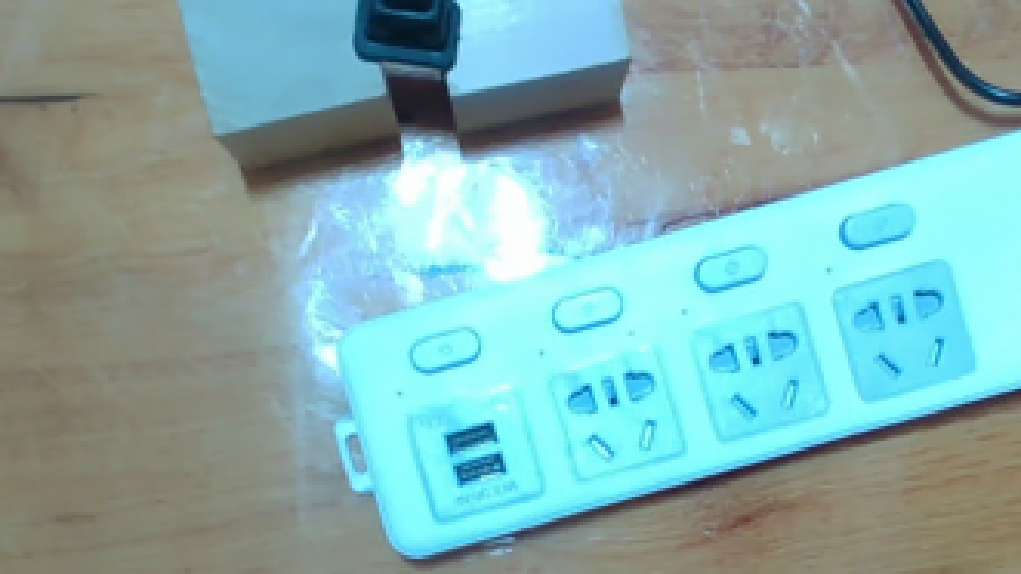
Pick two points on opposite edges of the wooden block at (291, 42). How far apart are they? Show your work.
True size ≈ 4.3 cm
Edges: (194, 67), (350, 28)
Apparent size = √((350 - 194)² + (67 - 28)²) = 161 px
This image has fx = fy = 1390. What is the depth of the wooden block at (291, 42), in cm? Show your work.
Distance from the camera = focal length × true size / apparent size = 1390 × 4.3 / 161 = 37.1 cm
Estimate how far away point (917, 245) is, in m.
0.392
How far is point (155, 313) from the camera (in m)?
0.426
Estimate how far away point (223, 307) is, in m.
0.426
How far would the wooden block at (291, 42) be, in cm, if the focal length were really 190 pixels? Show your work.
Distance from the camera = focal length × true size / apparent size = 190 × 4.3 / 161 = 5.1 cm
